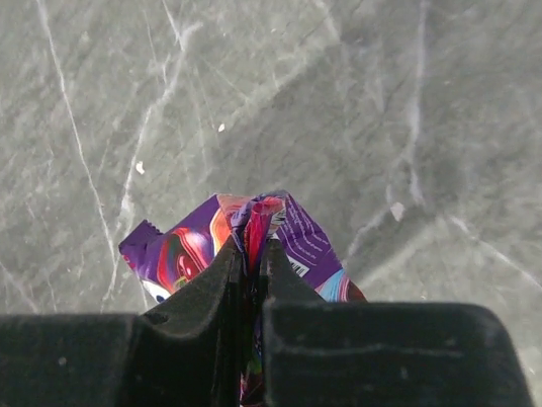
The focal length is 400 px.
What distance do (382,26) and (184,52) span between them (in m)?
0.14

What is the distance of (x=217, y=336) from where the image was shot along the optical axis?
0.253ft

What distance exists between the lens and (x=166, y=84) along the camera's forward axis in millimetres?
300

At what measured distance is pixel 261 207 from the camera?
0.475ft

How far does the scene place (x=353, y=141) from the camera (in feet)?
0.83

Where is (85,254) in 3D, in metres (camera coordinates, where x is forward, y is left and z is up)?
(0.335, 0.156, -0.043)

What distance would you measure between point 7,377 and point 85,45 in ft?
1.16

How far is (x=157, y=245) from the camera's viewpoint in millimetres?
191

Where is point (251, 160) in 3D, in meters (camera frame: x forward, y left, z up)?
(0.278, 0.014, 0.030)

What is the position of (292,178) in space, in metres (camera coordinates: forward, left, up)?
(0.268, -0.015, 0.017)

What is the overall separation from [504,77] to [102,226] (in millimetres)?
304

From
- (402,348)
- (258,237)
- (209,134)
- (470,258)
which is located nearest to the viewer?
(402,348)

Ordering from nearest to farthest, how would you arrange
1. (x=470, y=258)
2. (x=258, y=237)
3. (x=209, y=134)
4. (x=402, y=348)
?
(x=402, y=348), (x=258, y=237), (x=470, y=258), (x=209, y=134)

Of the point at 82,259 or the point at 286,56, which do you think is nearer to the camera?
the point at 286,56

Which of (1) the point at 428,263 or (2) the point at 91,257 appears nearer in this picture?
(1) the point at 428,263

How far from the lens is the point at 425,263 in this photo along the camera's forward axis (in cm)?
24.1

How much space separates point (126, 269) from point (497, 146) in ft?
0.91

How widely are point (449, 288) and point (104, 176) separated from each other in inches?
10.53

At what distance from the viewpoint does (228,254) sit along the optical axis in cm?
12.2

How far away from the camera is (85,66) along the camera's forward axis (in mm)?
326

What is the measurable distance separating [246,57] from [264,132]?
5.5 centimetres

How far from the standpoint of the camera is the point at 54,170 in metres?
0.34
